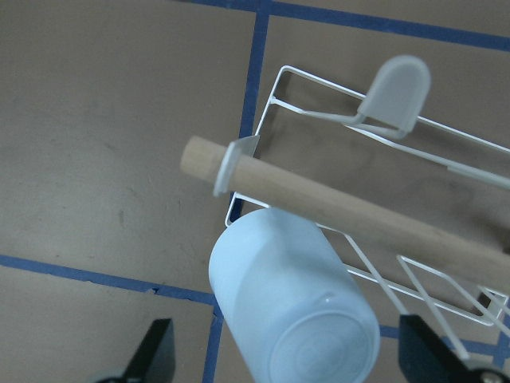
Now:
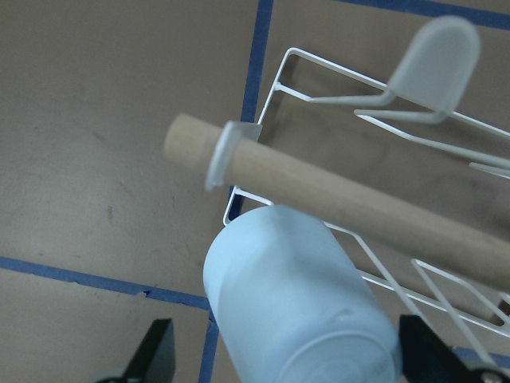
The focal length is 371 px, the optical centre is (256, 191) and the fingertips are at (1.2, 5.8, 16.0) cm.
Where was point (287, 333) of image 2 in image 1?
[280, 314]
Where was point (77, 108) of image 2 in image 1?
[91, 121]
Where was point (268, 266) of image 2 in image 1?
[265, 260]
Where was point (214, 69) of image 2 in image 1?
[216, 84]
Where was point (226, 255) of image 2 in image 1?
[228, 253]
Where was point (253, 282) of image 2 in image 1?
[252, 275]
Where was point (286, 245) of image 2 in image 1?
[280, 242]
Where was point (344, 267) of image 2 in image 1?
[329, 259]
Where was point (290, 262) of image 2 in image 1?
[283, 256]
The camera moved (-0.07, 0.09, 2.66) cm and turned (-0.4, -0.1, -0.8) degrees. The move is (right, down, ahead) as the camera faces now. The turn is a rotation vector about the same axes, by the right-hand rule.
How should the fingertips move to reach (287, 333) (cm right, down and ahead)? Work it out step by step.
Match in image 1: (280, 314)
Lens distortion: small
Without the rotation = (280, 314) rotated by (0.4, 0.1, 0.8) degrees = (279, 311)
Shift in y = 311 - 333 = -22 px
Pixels from centre = 311 - 191 = 120 px
Depth = (focal length · move down - pixels from centre · move ahead) / shift = (371 · 0.09 - 120 · 2.66) / (-22) = (33.39 - 319.2) / (-22) = -285.81 / (-22) = 13.0 cm
Right of the camera = (x - centre x) · depth / focal length = (287 - 256) · 13.0 / 371 = 1.1 cm
Down from the camera = (y - centre y) · depth / focal length = (333 - 191) · 13.0 / 371 = 5.0 cm
Offset = (right, down, depth) - fingertips = (1.1, 5.0, 13.0) - (1.2, 5.8, 16.0) = (-0.1, -0.8, -3.0) cm
Would closing now pinch that exact spot? maybe
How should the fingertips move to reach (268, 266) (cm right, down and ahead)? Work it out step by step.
Match in image 1: (265, 260)
Lens distortion: small
Without the rotation = (265, 260) rotated by (0.4, 0.1, 0.8) degrees = (265, 257)
Shift in y = 257 - 266 = -9 px, too small to triangulate
Depth by eye ≈ 14.9 cm
Right of the camera = (x - centre x) · depth / focal length = (268 - 256) · 14.9 / 371 = 0.5 cm
Down from the camera = (y - centre y) · depth / focal length = (266 - 191) · 14.9 / 371 = 3.0 cm
Offset = (right, down, depth) - fingertips = (0.5, 3.0, 14.9) - (1.2, 5.8, 16.0) = (-0.7, -2.8, -1.1) cm
Would closing now pinch that exact spot? no
